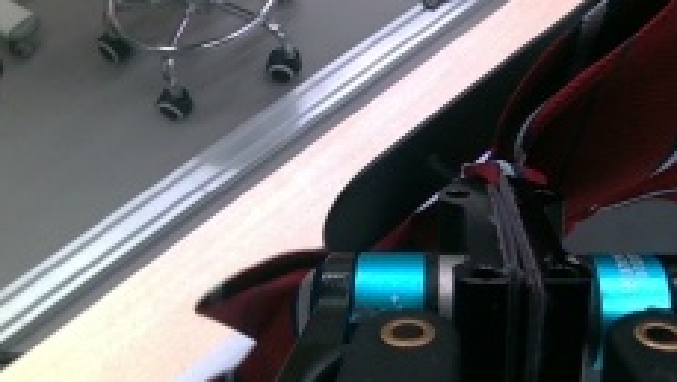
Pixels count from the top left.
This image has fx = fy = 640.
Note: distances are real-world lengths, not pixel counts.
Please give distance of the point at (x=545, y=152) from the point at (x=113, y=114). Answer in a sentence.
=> The distance is about 127.6 centimetres.
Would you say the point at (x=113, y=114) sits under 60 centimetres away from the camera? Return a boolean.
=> False
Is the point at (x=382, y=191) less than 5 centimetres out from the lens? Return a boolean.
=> False
